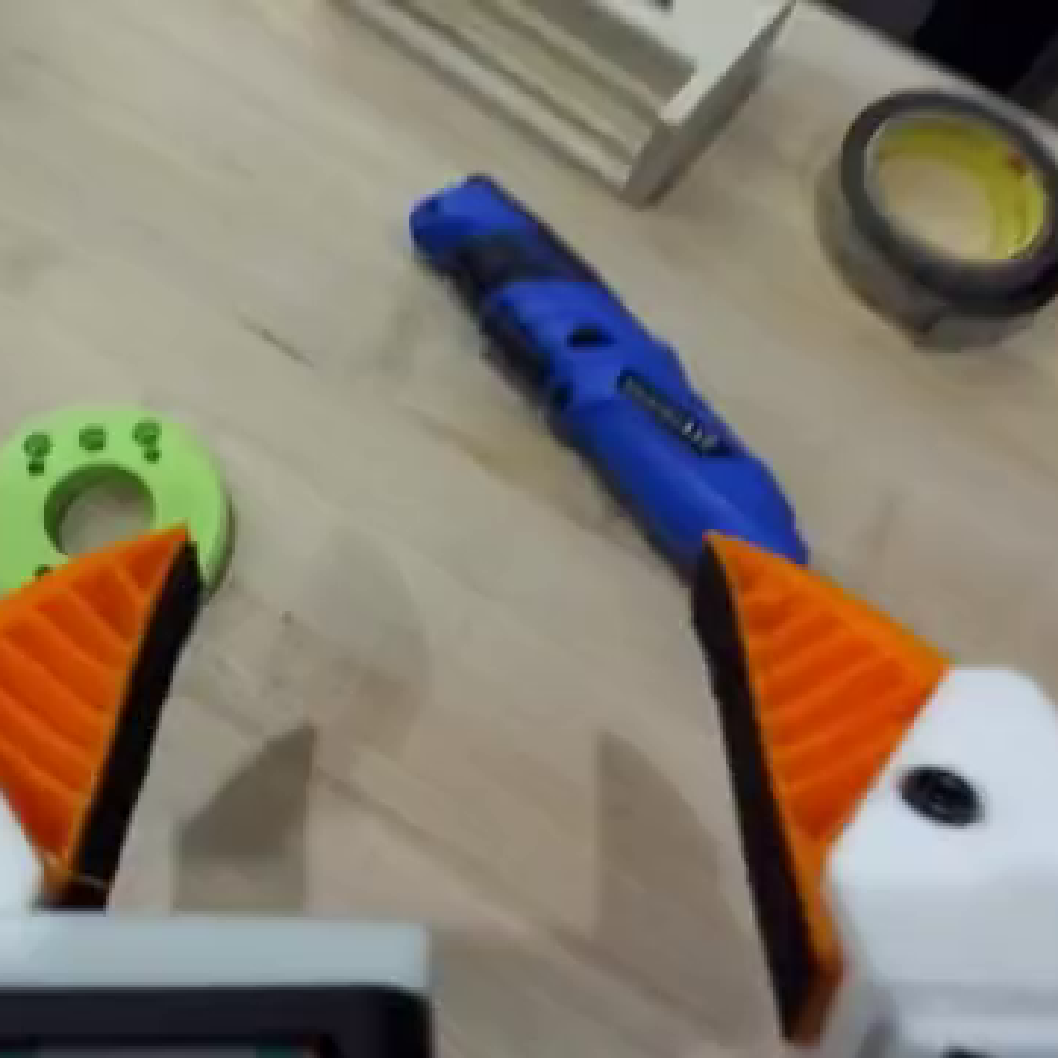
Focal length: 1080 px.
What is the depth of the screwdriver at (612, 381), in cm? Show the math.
True span ≈ 5.2 cm
Opposite edges: (554, 428), (661, 342)
Span in pixels = √((661 - 554)² + (428 - 342)²) = 137 px
Depth = focal length × true span / span in pixels = 1080 × 5.2 / 137 = 41.0 cm
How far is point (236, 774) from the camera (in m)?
0.371
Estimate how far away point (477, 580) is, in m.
0.405
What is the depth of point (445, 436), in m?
0.425
